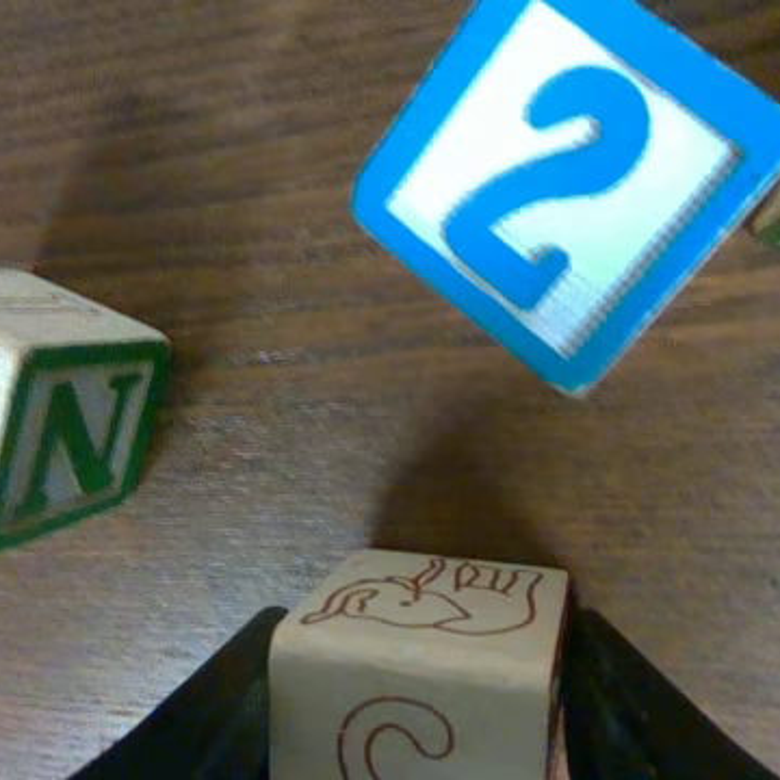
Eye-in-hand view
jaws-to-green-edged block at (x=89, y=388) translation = 0.05 meters left, 0.03 meters up and 0.02 meters forward.
